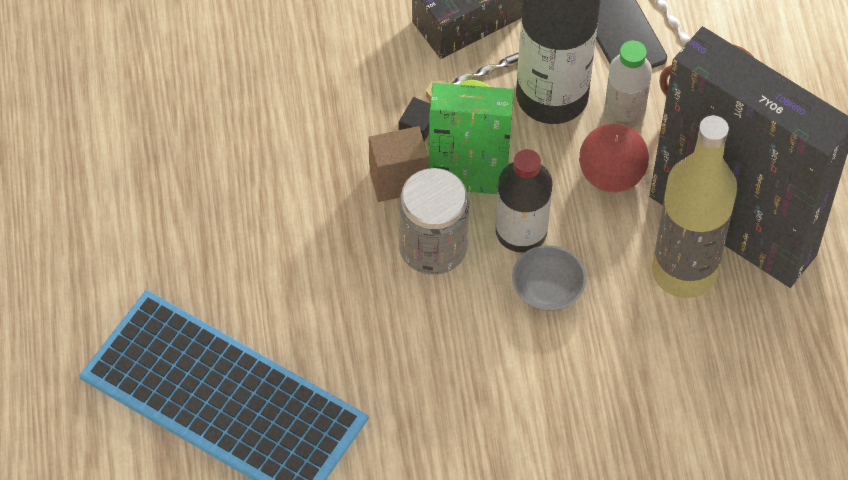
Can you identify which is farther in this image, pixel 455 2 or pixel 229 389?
pixel 455 2

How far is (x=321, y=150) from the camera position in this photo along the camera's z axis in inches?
112.01

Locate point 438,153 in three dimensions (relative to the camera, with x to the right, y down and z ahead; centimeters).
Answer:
(1.7, -9.9, 274.9)

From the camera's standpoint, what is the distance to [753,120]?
8.374ft

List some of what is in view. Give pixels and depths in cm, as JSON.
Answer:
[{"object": "bottle", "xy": [628, 85], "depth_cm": 278.6}]

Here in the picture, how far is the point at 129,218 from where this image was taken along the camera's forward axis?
2.796 m

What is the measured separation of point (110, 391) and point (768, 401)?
73.5 cm

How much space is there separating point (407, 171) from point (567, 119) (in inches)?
8.80

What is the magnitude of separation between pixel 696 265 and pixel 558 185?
0.732ft

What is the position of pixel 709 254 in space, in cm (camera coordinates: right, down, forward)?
(31.8, 1.6, 266.8)

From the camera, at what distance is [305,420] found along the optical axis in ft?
8.687

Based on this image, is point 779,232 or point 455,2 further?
point 455,2

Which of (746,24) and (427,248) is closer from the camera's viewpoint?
(427,248)

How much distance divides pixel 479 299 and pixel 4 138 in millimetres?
602

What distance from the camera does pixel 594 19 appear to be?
2.715 m

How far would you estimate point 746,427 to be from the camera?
2666 millimetres

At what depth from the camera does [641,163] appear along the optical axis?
109.15 inches

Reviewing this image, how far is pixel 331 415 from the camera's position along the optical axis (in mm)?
2651
